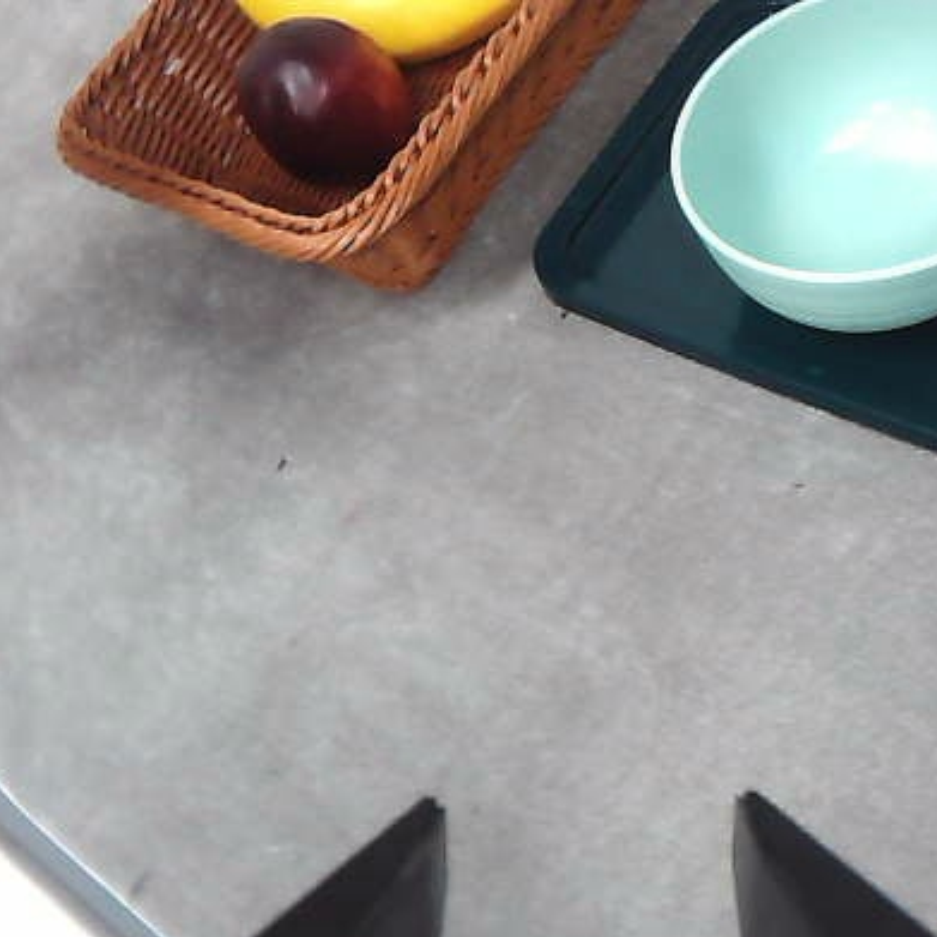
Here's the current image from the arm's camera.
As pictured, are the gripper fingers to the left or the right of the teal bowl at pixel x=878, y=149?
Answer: left
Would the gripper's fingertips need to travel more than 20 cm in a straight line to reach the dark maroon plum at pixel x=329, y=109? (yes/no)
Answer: yes
